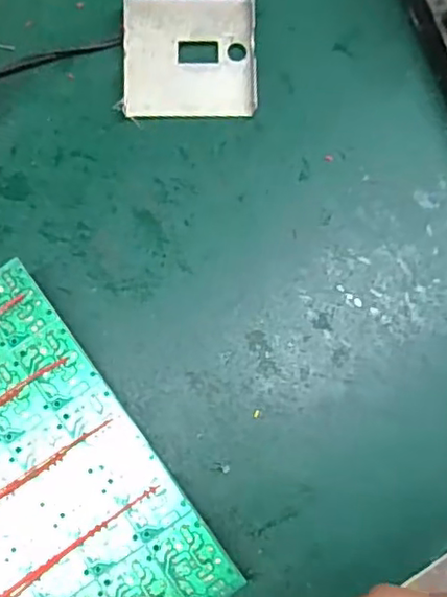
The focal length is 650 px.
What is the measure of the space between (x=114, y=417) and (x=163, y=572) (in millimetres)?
71

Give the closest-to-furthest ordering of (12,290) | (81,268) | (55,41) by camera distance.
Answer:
1. (12,290)
2. (81,268)
3. (55,41)

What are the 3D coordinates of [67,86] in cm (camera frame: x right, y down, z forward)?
(-8.4, -11.0, 35.7)

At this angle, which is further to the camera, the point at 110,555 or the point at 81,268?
the point at 81,268

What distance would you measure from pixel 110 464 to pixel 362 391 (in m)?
0.130

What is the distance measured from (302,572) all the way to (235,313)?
0.425 ft

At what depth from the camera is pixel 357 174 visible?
35.6 centimetres

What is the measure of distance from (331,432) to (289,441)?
2.1 centimetres

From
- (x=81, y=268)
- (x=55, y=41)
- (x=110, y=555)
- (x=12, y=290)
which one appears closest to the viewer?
(x=110, y=555)

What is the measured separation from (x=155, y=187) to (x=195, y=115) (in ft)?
0.147

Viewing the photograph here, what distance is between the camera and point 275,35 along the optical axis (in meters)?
0.376

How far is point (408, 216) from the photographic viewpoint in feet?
1.156

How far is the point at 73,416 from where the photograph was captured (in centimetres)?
28.1

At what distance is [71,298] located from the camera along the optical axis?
12.81 inches

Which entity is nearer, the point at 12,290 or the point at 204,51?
the point at 12,290

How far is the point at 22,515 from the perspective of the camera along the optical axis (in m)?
0.268

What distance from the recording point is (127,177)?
0.345 metres

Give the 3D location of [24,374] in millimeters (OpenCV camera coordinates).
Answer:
(-91, 35, 285)

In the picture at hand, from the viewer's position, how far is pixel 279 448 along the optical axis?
313mm

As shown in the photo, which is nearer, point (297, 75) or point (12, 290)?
point (12, 290)

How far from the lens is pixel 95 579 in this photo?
262 millimetres

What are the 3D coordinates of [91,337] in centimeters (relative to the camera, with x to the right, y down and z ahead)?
(-6.7, 2.0, 32.0)

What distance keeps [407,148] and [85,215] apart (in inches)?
6.71
